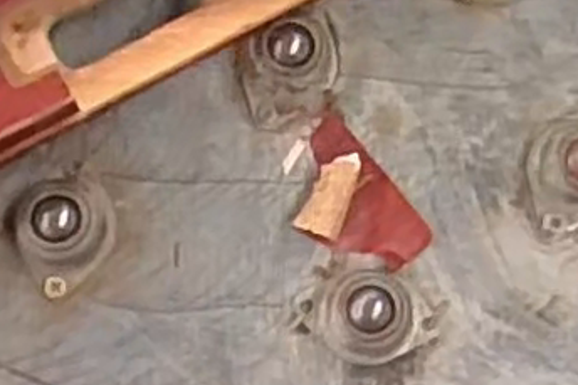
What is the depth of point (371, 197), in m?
0.346
